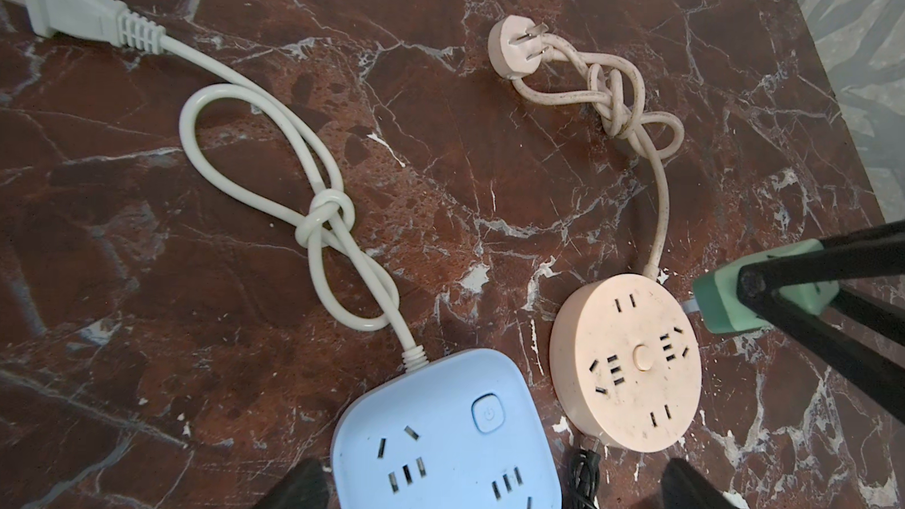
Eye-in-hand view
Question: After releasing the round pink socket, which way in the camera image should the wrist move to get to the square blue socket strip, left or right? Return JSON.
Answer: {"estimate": "left"}

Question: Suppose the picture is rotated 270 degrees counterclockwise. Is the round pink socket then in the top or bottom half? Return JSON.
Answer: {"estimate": "bottom"}

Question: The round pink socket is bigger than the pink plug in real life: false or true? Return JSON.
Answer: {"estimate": "true"}

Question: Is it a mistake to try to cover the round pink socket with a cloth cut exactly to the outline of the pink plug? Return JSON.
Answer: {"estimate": "yes"}

